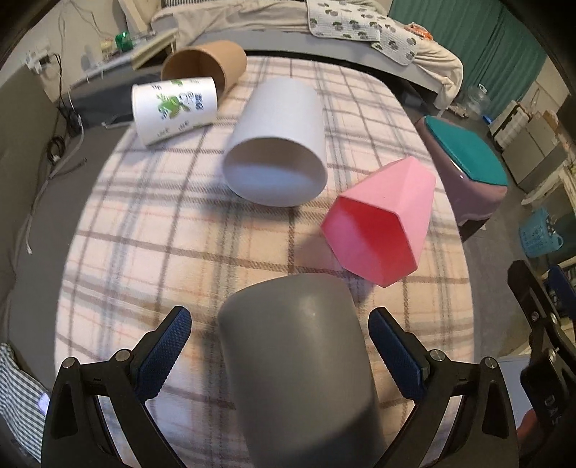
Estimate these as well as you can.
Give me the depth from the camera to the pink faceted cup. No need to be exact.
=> 11 centimeters.
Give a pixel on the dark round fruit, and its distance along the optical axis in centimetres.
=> I can't see the dark round fruit here.
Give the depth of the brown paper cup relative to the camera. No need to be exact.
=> 20 centimeters.
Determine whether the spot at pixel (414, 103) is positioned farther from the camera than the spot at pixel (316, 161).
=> Yes.
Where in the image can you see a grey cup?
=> (299, 364)
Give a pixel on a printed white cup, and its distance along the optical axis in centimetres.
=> (173, 106), 16 centimeters
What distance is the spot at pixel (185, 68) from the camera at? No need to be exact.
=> 19 centimeters.
